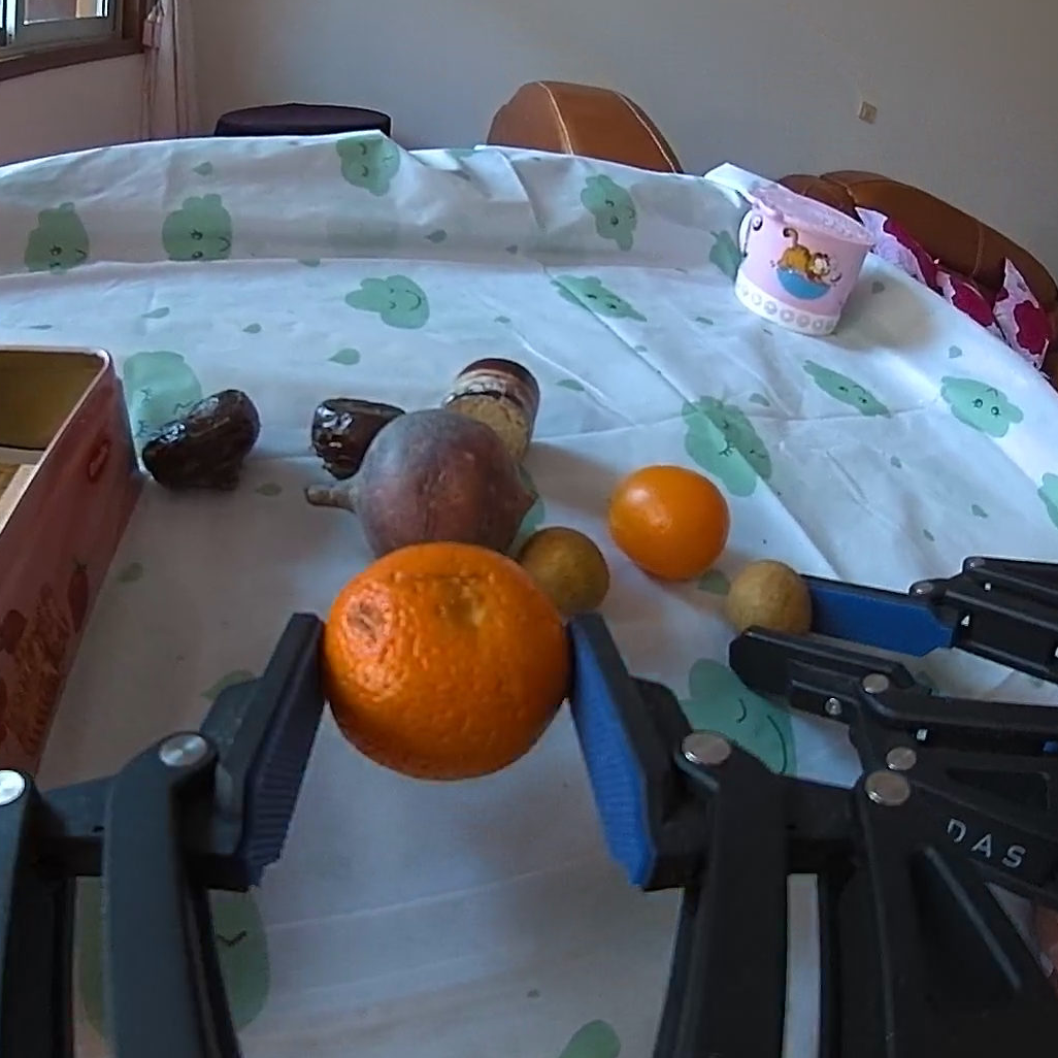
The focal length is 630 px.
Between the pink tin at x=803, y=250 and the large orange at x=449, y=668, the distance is 16 in.
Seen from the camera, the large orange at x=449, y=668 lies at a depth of 4 in.
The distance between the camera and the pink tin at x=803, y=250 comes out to 14 in.
